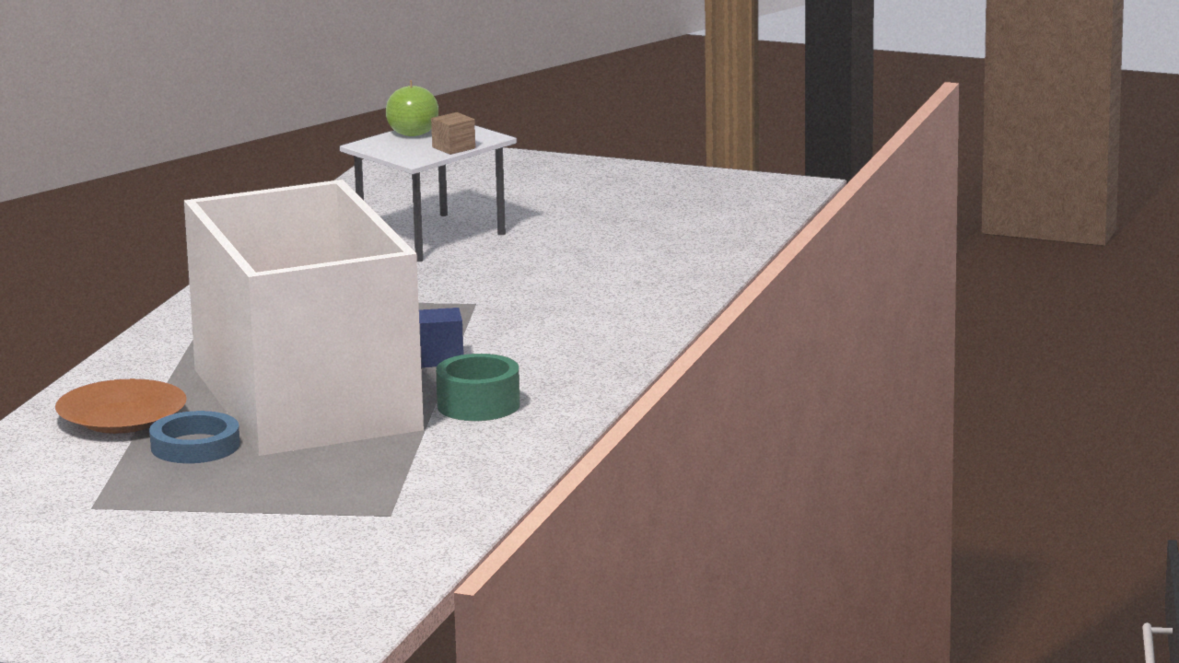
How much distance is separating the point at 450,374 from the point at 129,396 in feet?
1.28

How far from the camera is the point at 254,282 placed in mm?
4051

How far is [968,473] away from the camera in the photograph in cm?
622.2

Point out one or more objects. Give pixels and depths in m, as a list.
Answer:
- plate (121, 404): 4.272 m

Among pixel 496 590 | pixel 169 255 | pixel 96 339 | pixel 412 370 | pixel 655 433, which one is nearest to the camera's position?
pixel 496 590

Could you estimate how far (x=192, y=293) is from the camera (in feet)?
14.23

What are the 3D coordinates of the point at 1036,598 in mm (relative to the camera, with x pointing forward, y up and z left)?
(5735, -430, -720)

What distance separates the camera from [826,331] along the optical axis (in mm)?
4444

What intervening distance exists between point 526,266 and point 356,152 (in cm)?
27.7

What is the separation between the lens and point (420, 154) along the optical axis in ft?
15.56

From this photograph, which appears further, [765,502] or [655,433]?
[765,502]

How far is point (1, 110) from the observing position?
25.243 ft

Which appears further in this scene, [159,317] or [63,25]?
[63,25]

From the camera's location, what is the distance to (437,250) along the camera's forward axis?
4791mm

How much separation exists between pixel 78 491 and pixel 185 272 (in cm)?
328.6

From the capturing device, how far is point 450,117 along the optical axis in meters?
4.75

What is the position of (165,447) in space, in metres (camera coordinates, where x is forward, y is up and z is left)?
(4.108, -0.133, 0.489)

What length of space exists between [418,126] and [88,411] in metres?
0.75
